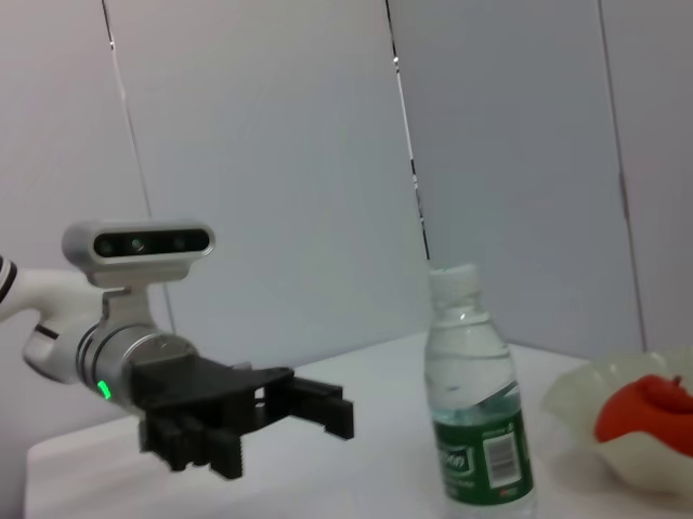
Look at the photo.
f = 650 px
Check which of the bottle @ (475, 406) and the fruit plate @ (585, 395) is farther from the camera.
Answer:
The fruit plate
Length of the straight line joining the bottle @ (475, 406) and the orange @ (649, 409)?
Answer:
13 cm
What is the true 3D distance from the fruit plate @ (585, 395) to the point at (382, 45)?
Answer:
66 cm
From the camera's viewpoint, is the orange @ (649, 409) closer in than the point at (220, 100)?
Answer:
Yes
What's the distance to the point at (66, 454) from the camera position?
Answer:
74 cm
Report the depth value at the point at (326, 34).
Answer:
96 cm
Tell me which of the point at (217, 335) and the point at (196, 487) sits nearer to the lens.
Answer:
The point at (196, 487)
Is the gap between the camera and the point at (356, 61) smaller than 250 cm?
Answer:
Yes
